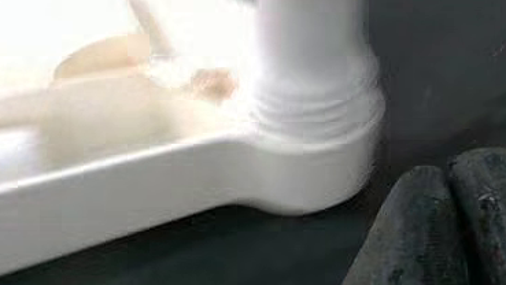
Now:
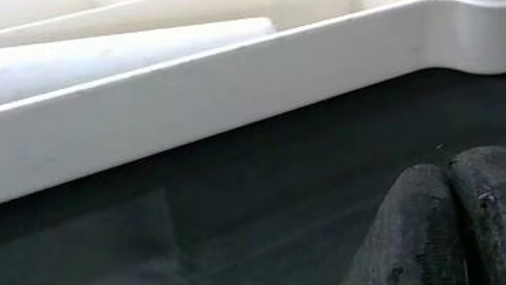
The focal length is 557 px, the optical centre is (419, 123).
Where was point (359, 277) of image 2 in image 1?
on the gripper
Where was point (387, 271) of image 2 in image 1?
on the gripper
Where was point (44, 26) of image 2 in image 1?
out of view
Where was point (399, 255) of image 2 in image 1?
on the gripper
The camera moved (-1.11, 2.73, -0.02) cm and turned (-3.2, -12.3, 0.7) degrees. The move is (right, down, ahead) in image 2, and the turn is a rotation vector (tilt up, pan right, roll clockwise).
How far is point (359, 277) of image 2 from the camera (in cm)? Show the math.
Match in image 1: it moves with the camera, so can't triangulate
Depth ≈ 6.9 cm
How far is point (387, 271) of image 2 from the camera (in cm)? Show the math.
Match in image 1: it moves with the camera, so can't triangulate
Depth ≈ 6.5 cm
